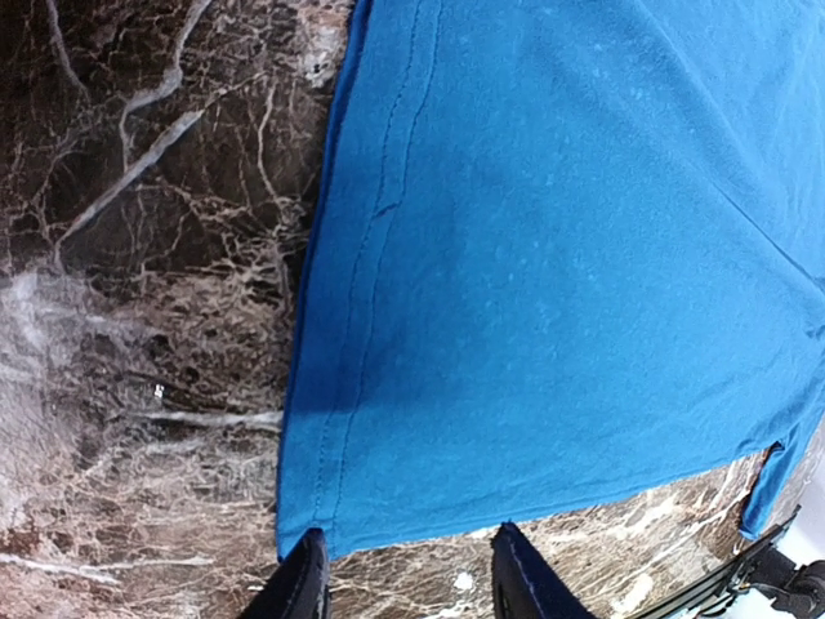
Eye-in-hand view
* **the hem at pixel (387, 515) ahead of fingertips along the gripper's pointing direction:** 34mm.
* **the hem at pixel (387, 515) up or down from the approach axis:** Down.
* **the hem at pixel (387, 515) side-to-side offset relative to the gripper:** Left by 7mm.
